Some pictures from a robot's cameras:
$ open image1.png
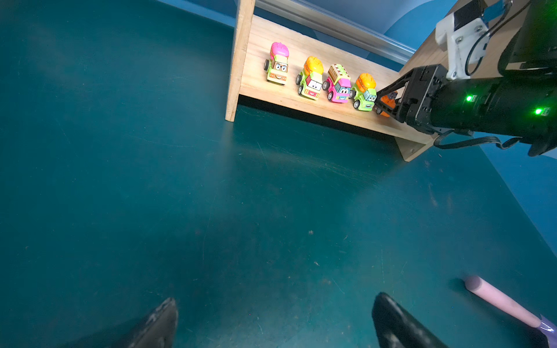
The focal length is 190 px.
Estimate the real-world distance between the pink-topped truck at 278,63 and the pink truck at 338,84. That's roughly 98 millimeters.
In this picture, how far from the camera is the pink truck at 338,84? Estimated at 296 millimeters.
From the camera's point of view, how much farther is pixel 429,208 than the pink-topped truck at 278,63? I'd say 114 millimeters.
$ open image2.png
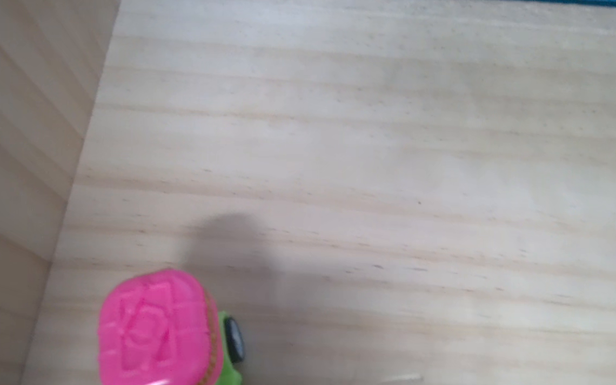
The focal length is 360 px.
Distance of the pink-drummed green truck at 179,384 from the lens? Somewhere near 77 millimeters.
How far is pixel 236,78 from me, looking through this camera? The depth is 157 millimeters.
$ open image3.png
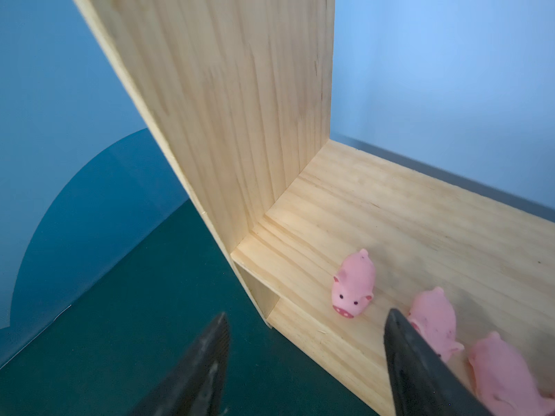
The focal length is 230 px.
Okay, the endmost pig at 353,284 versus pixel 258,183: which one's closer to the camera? the endmost pig at 353,284
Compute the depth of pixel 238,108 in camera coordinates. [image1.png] Maybe 329 millimeters.
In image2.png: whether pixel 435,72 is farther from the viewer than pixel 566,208 yes
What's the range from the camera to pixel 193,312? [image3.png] 501 millimeters from the camera.
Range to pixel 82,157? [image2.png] It's about 140 millimeters away.
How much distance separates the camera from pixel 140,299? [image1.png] It's about 180 millimeters away.
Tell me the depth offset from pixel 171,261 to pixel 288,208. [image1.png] Just about 74 millimeters.
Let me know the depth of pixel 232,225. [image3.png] Maybe 219 millimeters.
